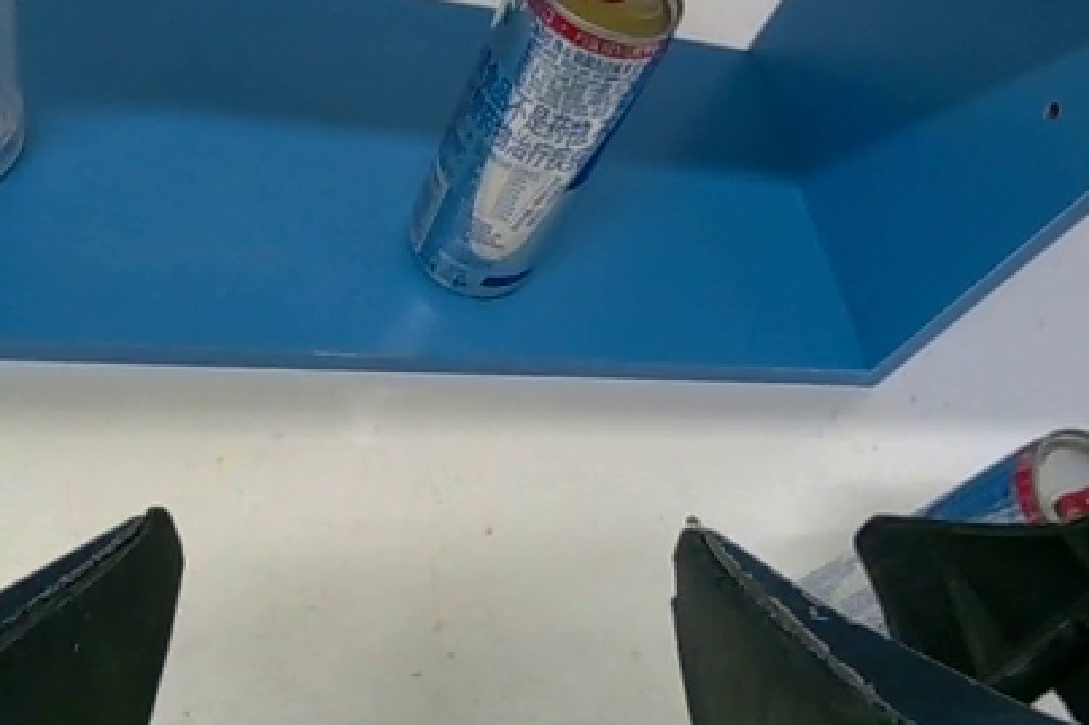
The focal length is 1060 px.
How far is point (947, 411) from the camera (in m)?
0.488
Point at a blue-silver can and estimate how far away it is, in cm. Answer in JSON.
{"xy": [586, 22], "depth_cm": 30.8}
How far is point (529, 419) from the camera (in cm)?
40.8
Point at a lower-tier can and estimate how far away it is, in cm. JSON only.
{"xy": [1071, 475], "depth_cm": 28.4}
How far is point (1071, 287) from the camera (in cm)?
56.8
